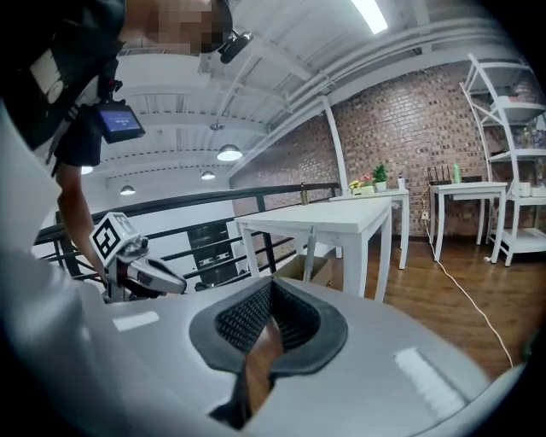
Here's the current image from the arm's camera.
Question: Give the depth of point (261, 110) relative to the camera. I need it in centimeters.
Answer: approx. 232.4 centimeters

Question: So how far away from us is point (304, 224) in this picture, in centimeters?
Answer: approx. 36.0 centimeters

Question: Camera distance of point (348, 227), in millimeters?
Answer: approx. 261 millimeters

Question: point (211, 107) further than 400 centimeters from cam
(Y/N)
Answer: N

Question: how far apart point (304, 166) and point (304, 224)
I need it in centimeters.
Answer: approx. 235.4 centimeters

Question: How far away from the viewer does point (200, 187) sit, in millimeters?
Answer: approx. 4670 millimeters

